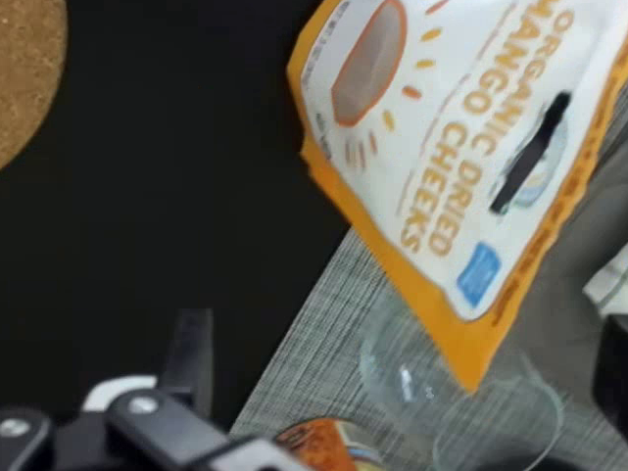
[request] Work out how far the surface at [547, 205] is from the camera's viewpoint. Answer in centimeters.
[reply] 21.9 centimeters
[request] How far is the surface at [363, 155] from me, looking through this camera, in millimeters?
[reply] 302 millimeters
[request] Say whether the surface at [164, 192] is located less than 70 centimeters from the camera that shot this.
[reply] yes
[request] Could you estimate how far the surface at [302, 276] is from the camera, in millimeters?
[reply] 412 millimeters
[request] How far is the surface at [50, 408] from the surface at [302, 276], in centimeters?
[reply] 16.5 centimeters
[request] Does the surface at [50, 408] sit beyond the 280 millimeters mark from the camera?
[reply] yes
